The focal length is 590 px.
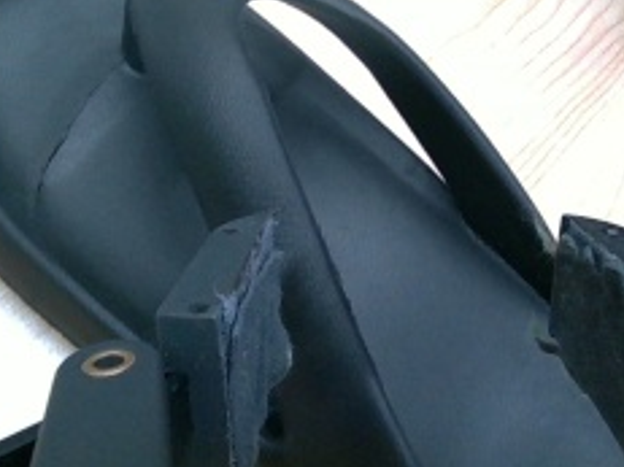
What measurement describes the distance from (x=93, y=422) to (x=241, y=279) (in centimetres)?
2.7

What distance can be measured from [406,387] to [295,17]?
150mm

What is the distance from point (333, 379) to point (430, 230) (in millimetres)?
69

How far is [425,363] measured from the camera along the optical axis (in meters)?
0.165

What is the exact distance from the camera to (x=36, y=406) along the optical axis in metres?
0.154

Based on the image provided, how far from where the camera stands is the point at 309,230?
130 mm

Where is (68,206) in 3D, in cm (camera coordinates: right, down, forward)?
(-6.4, -0.7, 16.1)

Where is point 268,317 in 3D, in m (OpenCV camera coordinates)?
(-0.007, 0.013, 0.093)

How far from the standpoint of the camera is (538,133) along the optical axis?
0.242m

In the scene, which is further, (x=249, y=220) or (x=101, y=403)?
(x=249, y=220)

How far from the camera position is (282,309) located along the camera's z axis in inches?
5.10

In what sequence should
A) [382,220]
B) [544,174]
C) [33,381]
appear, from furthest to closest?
[544,174], [382,220], [33,381]

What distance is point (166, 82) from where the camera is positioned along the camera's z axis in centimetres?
13.9

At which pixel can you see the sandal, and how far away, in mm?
(95, 184), 167 mm

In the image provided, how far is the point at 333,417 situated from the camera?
129mm

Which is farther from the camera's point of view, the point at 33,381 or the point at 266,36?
the point at 266,36

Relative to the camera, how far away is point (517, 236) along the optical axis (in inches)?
6.55

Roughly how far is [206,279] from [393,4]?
0.677 ft
